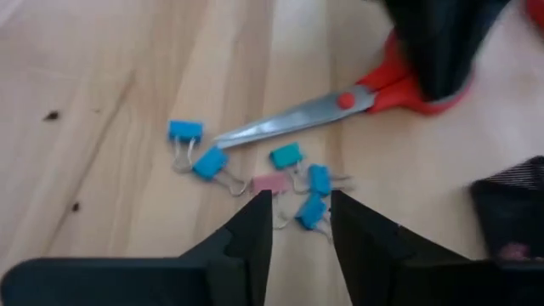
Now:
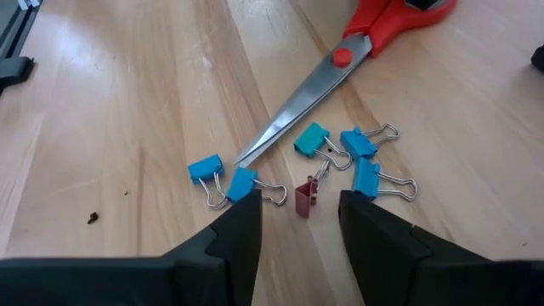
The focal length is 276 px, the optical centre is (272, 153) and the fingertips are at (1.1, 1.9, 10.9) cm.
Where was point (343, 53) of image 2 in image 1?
[348, 97]
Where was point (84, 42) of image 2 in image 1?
out of view
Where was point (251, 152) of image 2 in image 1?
[231, 138]
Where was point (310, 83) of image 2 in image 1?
[309, 108]
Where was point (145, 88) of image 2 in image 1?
[164, 21]
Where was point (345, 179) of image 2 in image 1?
[295, 202]
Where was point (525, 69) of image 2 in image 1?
[464, 189]
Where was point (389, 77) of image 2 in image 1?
[372, 137]
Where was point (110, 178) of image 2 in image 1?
[88, 84]
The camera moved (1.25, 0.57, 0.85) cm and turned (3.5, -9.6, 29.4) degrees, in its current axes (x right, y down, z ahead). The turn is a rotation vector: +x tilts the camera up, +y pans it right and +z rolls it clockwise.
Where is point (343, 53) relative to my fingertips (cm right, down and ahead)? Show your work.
Same point in image 1: (348, 97)
Lens distortion: small
Corrected for the turn = (348, 97) rotated by (-3.5, 9.6, -29.4) degrees = (361, 68)
Parallax in x = 361 − 343 = 18 px
Pixels from centre = 361 − 272 = 89 px
Depth = (focal length × move right − pixels from centre × move ahead) ÷ parallax = (276 × 1.25 − 89 × 0.85) ÷ 18 = (345 − 75.65) ÷ 18 = 269.35 ÷ 18 = 15.0 cm
Right of the camera = (x − centre x) × depth ÷ focal length = (343 − 272) × 15.0 ÷ 276 = 3.9 cm
Down from the camera = (y − centre y) × depth ÷ focal length = (53 − 153) × 15.0 ÷ 276 = -5.4 cm
Offset = (right, down, depth) − fingertips = (3.9, -5.4, 15.0) − (1.1, 1.9, 10.9) = (2.8, -7.3, 4.1) cm
Between the fingers? no
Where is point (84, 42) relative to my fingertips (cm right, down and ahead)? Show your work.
Same point in image 1: out of view, so can't triangulate
Estimated depth ≈ 21.1 cm
Right of the camera ≈ -14.6 cm
Down from the camera ≈ -8.6 cm
Offset = (right, down, depth) − fingertips = (-14.6, -8.6, 21.1) − (1.1, 1.9, 10.9) = (-15.7, -10.5, 10.2) cm
Between the fingers? no
